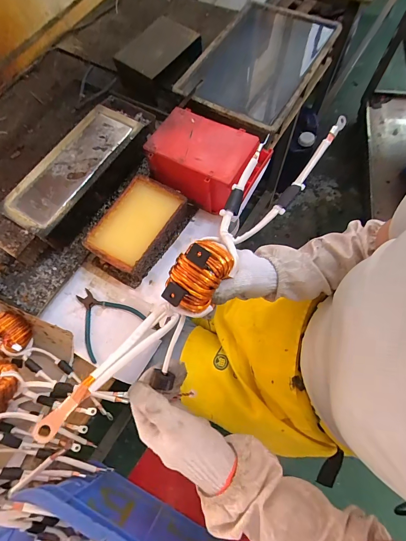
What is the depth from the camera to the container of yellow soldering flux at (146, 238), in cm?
62.4
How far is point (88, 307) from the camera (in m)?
0.582
